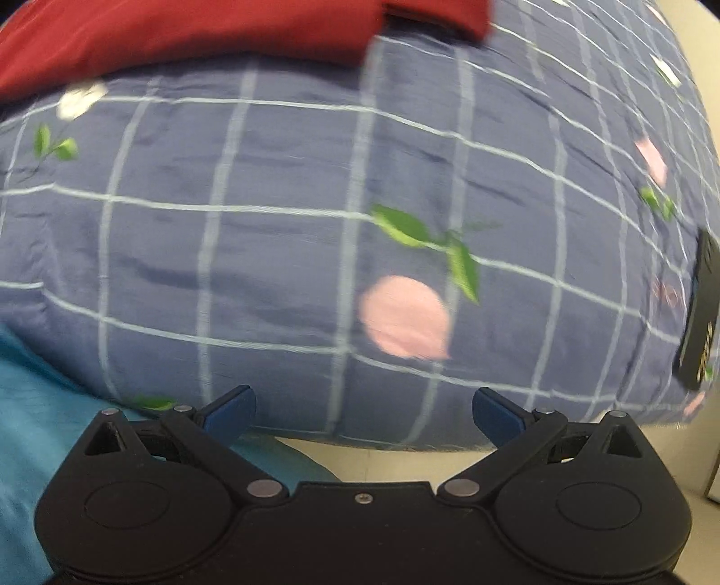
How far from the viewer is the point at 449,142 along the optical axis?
0.585 ft

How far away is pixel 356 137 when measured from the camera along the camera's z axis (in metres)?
0.171

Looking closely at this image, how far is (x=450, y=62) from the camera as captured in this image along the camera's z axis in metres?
0.178

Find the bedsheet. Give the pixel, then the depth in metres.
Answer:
(278, 233), 0.165 metres

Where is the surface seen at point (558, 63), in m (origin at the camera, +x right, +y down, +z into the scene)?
(0.167, -0.213, 0.195)

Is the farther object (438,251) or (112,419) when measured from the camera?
(438,251)

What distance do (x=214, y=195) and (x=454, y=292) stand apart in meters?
0.140

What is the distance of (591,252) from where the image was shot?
0.633ft

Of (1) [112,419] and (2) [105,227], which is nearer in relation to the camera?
(1) [112,419]

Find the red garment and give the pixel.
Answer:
(202, 31)

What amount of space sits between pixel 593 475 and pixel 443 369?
0.139m

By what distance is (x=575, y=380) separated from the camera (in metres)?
0.208

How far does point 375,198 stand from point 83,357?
0.211 m

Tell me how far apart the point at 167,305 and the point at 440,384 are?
0.531ft

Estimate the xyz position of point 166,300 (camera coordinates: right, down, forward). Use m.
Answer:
(-0.107, -0.006, 0.160)

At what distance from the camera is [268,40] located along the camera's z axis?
0.494 ft

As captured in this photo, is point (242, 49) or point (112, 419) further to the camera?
point (242, 49)

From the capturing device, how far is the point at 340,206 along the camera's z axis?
0.557 feet

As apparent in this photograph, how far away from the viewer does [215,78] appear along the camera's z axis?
15.6cm
